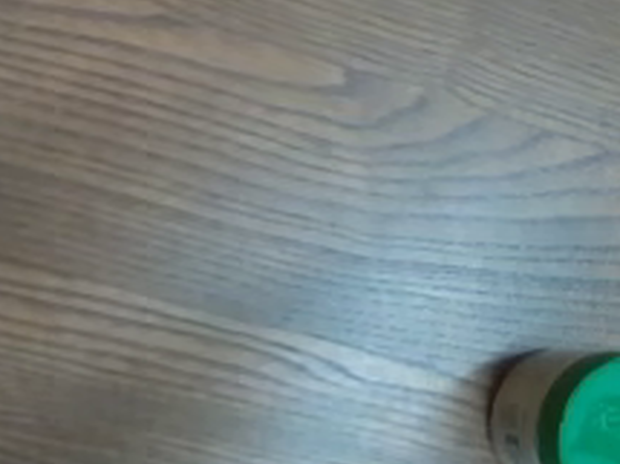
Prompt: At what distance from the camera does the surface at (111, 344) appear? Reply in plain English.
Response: The surface at (111, 344) has a depth from the camera of 408 millimetres.

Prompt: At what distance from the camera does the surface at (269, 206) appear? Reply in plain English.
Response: The surface at (269, 206) has a depth from the camera of 422 millimetres.

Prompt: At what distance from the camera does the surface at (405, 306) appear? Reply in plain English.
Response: The surface at (405, 306) has a depth from the camera of 424 millimetres.

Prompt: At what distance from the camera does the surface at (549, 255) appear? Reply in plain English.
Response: The surface at (549, 255) has a depth from the camera of 434 millimetres.

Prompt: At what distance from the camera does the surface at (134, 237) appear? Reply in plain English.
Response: The surface at (134, 237) has a depth from the camera of 414 millimetres.

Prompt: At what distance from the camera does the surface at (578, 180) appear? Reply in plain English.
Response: The surface at (578, 180) has a depth from the camera of 440 millimetres.

